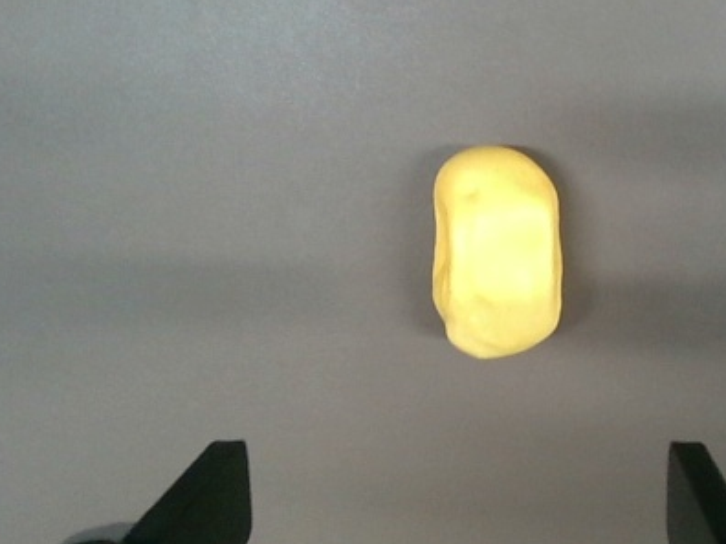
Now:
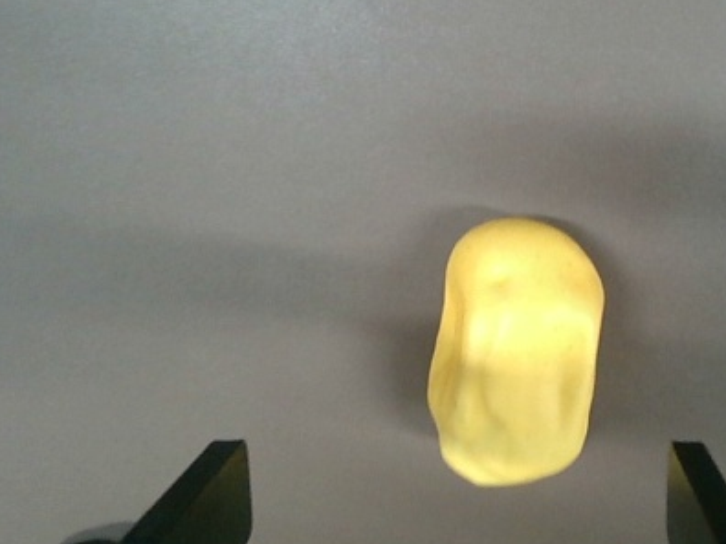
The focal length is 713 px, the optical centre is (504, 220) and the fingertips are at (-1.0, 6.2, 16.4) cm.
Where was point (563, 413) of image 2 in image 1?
[535, 288]
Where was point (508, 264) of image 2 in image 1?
[476, 179]
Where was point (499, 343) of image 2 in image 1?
[476, 239]
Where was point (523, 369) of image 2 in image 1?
[498, 257]
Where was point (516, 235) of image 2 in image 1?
[480, 157]
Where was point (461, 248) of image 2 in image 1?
[441, 173]
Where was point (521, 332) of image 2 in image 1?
[493, 228]
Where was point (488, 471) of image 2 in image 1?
[484, 344]
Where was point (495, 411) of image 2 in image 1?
[481, 292]
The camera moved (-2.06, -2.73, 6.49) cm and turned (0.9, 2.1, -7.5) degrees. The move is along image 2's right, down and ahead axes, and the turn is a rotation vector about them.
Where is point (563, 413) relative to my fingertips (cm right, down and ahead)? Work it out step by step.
Match in image 1: (535, 288)
Lens distortion: small
With the camera's turn undone = (535, 288) rotated by (-0.9, -2.1, 7.5) degrees = (499, 301)
Parallax in y = 301 - 413 = -112 px
Pixels from centre = 301 - 220 = 81 px
Depth = (focal length * move down - pixels from centre * move ahead) / parallax = (713 * (-2.73) - 81 * 6.49) / (-112) = (-1946.49 - 525.69) / (-112) = -2472.18 / (-112) = 22.1 cm
Right of the camera = (x - centre x) * depth / focal length = (563 - 504) * 22.1 / 713 = 1.8 cm
Down from the camera = (y - centre y) * depth / focal length = (413 - 220) * 22.1 / 713 = 6.0 cm
From the fingertips = (right, down, depth) - fingertips = (1.8, 6.0, 22.1) - (-1.0, 6.2, 16.4) = (2.8, -0.2, 5.7) cm
Would closing now pinch that exact spot? no
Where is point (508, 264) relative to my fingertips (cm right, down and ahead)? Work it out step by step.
Match in image 1: (476, 179)
Lens distortion: small
With the camera's turn undone = (476, 179) rotated by (-0.9, -2.1, 7.5) degrees = (455, 185)
Parallax in y = 185 - 264 = -79 px
Pixels from centre = 185 - 220 = -35 px
Depth = (focal length * move down - pixels from centre * move ahead) / parallax = (713 * (-2.73) - (-35) * 6.49) / (-79) = (-1946.49 - (-227.15)) / (-79) = -1719.34 / (-79) = 21.8 cm
Right of the camera = (x - centre x) * depth / focal length = (508 - 504) * 21.8 / 713 = 0.1 cm
Down from the camera = (y - centre y) * depth / focal length = (264 - 220) * 21.8 / 713 = 1.3 cm
From the fingertips = (right, down, depth) - fingertips = (0.1, 1.3, 21.8) - (-1.0, 6.2, 16.4) = (1.1, -4.9, 5.4) cm
Would closing now pinch that exact spot? no
